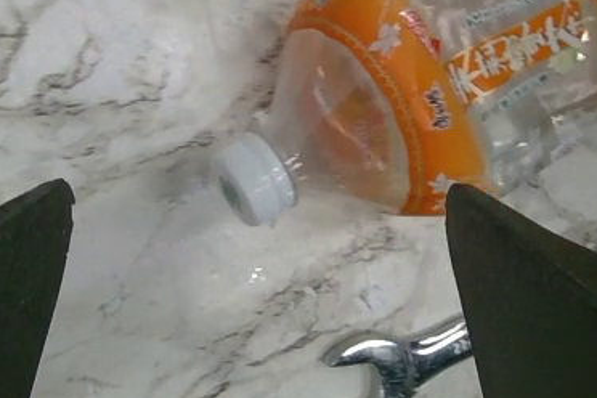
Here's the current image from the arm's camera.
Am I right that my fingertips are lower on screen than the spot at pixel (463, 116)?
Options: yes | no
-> yes
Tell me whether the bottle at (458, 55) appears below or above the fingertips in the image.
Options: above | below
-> above
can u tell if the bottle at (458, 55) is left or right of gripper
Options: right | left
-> right
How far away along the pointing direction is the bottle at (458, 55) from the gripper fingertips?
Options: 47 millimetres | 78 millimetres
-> 78 millimetres
